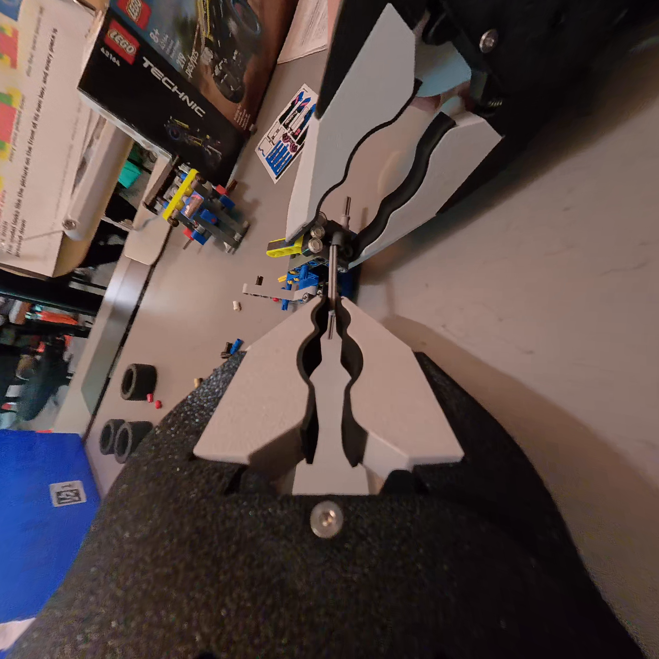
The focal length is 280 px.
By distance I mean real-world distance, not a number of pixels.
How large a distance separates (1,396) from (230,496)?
6.344 ft

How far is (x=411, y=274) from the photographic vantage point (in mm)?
175

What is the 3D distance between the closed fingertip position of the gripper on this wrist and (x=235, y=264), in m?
0.179

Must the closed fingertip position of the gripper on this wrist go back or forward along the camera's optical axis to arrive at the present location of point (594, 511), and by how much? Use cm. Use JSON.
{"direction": "back", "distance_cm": 4.5}

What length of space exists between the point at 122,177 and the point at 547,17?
3608 millimetres

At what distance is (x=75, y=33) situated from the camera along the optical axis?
28.9cm

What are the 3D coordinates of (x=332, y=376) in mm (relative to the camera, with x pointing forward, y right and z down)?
(192, 2, 32)

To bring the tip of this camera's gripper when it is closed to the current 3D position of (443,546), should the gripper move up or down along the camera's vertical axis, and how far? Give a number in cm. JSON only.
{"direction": "down", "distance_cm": 5.1}

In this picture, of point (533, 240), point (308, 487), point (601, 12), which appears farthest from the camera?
point (308, 487)

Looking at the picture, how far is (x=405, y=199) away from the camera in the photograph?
14.3 centimetres

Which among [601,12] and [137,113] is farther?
[137,113]

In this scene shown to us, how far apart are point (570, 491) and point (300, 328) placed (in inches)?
5.04

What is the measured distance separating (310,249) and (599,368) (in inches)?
5.60

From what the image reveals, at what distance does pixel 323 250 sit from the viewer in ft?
0.515

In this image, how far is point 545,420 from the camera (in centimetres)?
12.2

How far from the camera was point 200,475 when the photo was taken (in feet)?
0.198

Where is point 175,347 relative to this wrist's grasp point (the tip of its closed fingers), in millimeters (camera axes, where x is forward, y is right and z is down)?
(173, -181, 35)

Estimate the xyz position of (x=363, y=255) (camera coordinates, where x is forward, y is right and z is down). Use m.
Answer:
(0.164, 0.020, -0.044)

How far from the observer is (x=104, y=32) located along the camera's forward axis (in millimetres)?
226

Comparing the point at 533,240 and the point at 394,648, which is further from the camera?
the point at 533,240

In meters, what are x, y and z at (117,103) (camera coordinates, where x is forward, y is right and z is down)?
(0.244, -0.188, -0.200)

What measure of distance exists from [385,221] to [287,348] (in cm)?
9.6

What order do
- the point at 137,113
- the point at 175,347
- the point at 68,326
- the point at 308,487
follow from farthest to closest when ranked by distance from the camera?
1. the point at 68,326
2. the point at 175,347
3. the point at 137,113
4. the point at 308,487

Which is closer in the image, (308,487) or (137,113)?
(308,487)

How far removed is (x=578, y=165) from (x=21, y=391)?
305.7 centimetres

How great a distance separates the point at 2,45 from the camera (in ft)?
0.894

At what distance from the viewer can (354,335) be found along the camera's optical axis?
0.105 m
